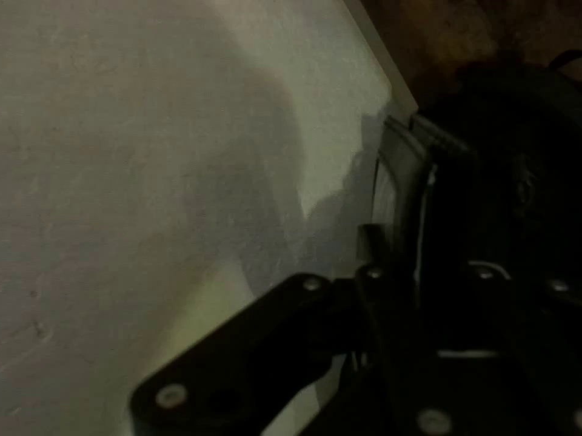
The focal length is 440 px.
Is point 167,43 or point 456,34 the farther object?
point 456,34

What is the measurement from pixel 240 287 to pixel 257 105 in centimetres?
14.6

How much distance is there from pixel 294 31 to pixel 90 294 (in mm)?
310

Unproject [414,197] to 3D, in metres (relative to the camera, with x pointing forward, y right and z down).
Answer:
(0.126, 0.036, -0.006)

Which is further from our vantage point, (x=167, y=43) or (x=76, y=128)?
(x=167, y=43)

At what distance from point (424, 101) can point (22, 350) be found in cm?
45.7

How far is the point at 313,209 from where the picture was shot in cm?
34.4

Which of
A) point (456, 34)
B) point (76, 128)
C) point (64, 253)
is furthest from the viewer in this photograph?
point (456, 34)

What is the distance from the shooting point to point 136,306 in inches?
8.61

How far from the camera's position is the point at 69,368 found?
19.0 centimetres

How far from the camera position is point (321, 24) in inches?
18.14

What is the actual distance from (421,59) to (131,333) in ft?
1.390

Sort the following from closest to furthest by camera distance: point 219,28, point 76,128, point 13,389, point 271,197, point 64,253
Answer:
1. point 13,389
2. point 64,253
3. point 76,128
4. point 271,197
5. point 219,28

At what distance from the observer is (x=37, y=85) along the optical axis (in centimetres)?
22.2

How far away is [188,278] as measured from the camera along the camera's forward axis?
0.802 feet

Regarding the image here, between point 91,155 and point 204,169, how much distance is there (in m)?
0.067

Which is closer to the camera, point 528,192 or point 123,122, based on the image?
point 123,122

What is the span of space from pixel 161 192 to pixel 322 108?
0.204 meters

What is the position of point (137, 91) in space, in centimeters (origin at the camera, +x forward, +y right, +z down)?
(26.2, -8.7, -7.3)

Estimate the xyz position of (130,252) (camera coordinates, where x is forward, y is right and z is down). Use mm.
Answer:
(226, -78, 17)

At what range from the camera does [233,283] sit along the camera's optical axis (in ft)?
0.868

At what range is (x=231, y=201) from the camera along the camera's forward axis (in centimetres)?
28.5

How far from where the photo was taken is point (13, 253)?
0.191 m
